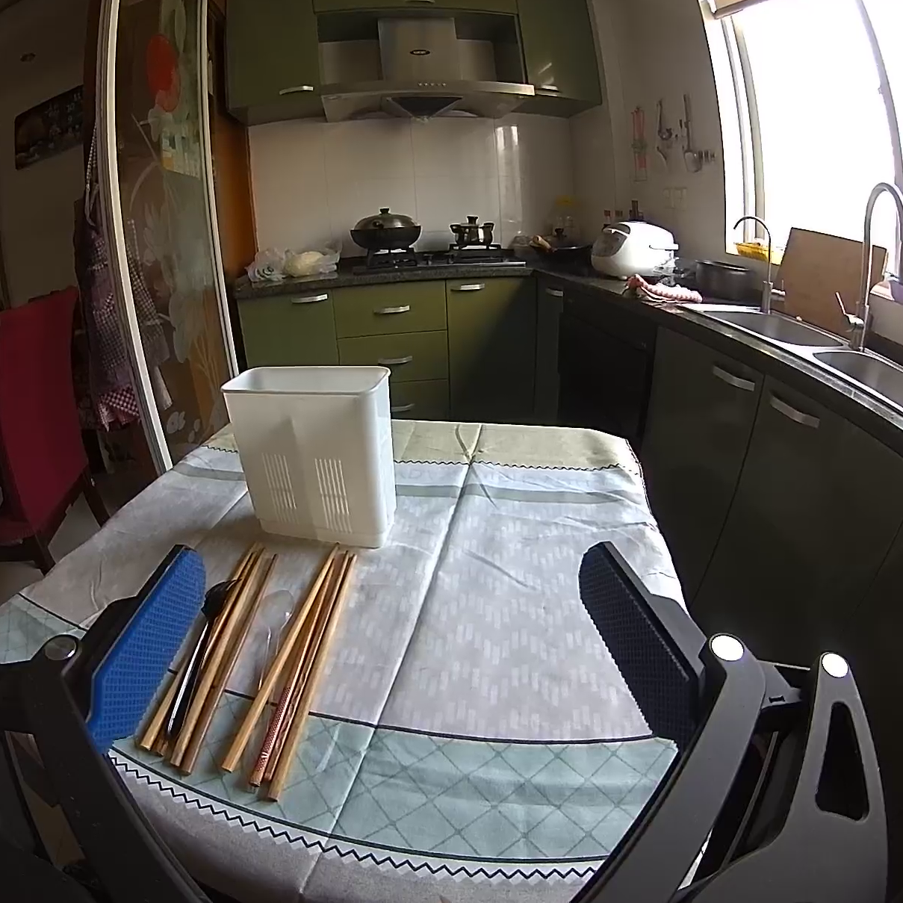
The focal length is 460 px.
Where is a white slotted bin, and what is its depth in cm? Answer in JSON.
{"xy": [313, 429], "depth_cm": 37.6}
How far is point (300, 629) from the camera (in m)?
0.329
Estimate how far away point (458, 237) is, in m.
2.005
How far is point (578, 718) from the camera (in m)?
0.236
